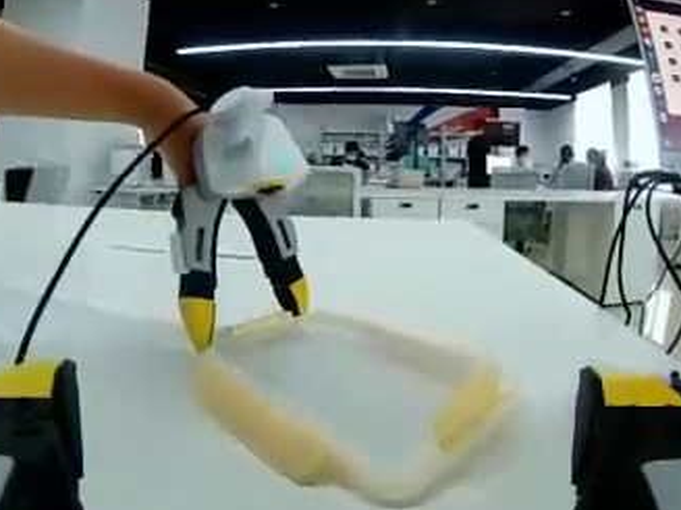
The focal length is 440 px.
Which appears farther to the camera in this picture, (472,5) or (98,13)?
(472,5)

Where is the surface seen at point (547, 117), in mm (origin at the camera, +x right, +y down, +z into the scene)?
(2739, -1717, 5112)

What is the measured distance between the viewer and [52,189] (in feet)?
6.371

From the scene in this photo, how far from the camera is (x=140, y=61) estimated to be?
353.2cm

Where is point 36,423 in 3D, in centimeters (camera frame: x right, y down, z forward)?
(-6.3, 3.9, 7.3)

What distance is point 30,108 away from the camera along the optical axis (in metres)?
0.253

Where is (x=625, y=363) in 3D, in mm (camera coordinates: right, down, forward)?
(210, 90, 271)

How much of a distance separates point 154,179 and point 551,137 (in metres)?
4.775

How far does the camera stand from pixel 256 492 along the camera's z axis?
0.171 metres

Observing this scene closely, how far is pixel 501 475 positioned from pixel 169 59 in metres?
6.218

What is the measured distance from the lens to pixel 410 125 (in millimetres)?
5143

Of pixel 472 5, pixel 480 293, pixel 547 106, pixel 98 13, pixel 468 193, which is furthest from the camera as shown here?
pixel 547 106

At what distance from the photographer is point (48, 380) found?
88 millimetres

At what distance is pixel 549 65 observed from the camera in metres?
4.866

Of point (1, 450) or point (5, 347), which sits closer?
point (1, 450)

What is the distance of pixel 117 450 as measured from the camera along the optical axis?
0.605 feet

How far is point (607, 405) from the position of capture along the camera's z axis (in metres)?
0.084

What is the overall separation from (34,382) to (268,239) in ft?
0.920

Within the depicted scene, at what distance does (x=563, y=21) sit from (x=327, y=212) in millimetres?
3660

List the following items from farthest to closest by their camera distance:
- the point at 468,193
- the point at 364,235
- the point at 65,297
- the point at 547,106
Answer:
1. the point at 547,106
2. the point at 468,193
3. the point at 364,235
4. the point at 65,297

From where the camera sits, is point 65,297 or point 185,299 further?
point 65,297

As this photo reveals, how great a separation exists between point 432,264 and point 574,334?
1.061 ft

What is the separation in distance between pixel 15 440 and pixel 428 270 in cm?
57.0
